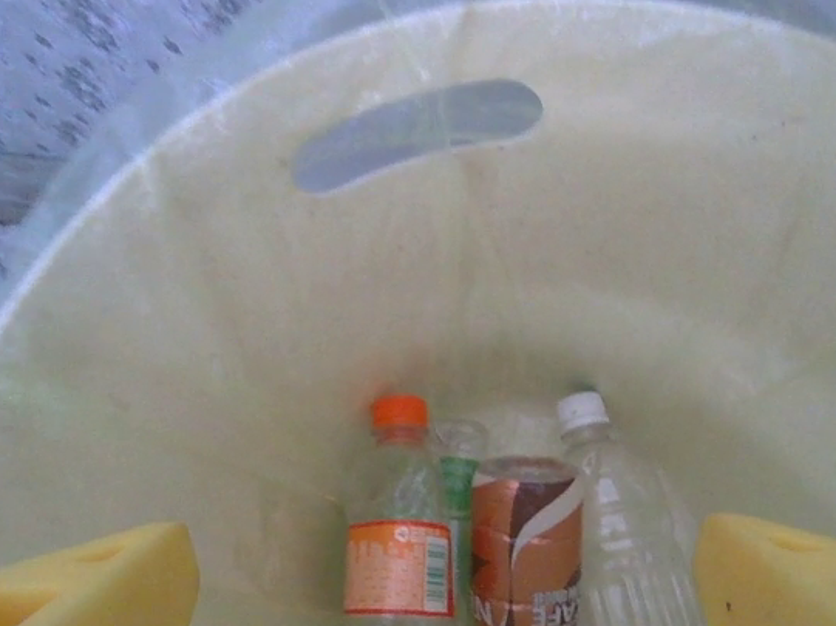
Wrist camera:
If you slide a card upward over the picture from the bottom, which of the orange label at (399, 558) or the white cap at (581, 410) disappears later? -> the white cap
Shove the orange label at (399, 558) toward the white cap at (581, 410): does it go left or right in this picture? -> right
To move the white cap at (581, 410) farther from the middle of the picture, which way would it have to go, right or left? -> right
